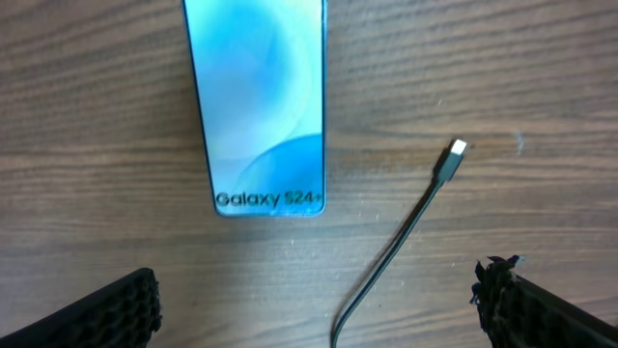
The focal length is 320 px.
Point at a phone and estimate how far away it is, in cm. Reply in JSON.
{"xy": [256, 38], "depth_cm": 17.0}
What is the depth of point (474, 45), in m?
0.183
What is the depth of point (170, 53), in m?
0.179
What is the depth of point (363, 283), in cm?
25.3
